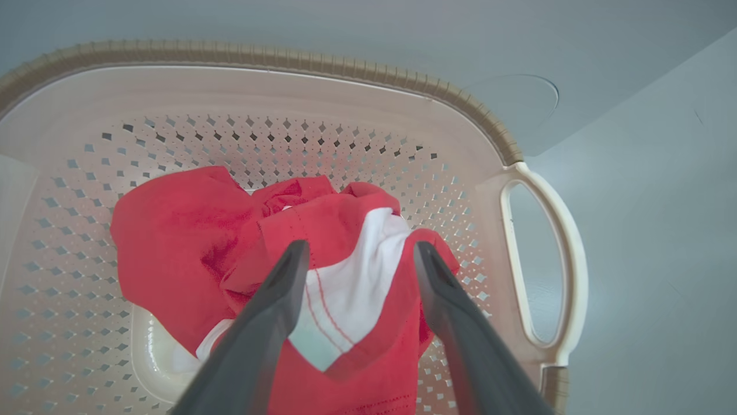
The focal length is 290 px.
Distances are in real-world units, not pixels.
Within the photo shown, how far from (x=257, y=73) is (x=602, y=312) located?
39.7cm

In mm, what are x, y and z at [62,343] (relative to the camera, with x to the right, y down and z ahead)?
(-171, 76, 151)

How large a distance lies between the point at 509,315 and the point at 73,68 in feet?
0.835

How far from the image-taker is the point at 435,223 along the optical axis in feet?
0.718

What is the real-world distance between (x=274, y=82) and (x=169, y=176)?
0.091 meters

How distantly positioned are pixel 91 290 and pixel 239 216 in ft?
0.340

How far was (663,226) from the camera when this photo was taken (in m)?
0.367

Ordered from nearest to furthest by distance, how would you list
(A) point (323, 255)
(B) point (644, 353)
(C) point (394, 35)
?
(A) point (323, 255)
(C) point (394, 35)
(B) point (644, 353)

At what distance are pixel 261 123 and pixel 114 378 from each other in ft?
0.630

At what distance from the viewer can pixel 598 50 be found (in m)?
0.187

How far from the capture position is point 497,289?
0.162m

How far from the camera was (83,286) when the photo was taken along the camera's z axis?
0.553 feet

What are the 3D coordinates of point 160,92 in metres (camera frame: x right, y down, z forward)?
(-0.118, -0.065, 0.158)

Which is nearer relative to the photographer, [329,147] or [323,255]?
[323,255]

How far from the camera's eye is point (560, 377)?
12.4 cm

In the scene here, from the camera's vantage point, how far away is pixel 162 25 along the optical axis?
14.9cm

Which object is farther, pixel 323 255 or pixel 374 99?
pixel 374 99

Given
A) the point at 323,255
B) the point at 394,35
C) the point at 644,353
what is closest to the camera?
the point at 323,255

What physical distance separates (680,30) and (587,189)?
21.9 centimetres

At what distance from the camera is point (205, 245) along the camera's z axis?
0.164 m

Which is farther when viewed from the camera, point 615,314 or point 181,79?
point 615,314

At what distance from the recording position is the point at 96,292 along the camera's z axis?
177 mm

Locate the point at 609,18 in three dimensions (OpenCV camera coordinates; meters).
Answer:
(0.144, -0.113, 0.162)
